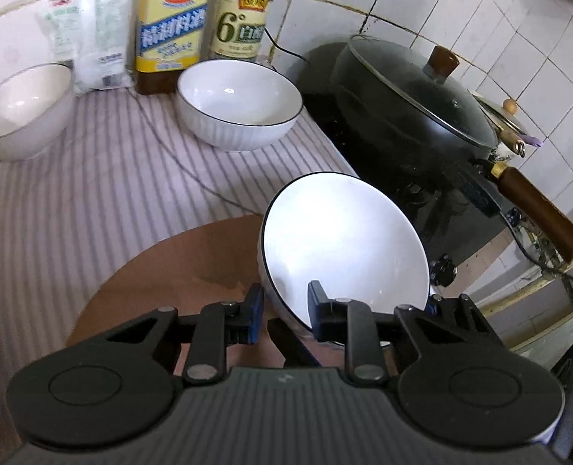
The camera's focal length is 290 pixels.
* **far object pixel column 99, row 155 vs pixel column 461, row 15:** pixel column 461, row 15
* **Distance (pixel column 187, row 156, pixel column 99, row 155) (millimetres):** 87
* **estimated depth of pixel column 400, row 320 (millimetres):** 88
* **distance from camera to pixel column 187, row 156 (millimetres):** 248
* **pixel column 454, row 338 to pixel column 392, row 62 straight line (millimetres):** 335
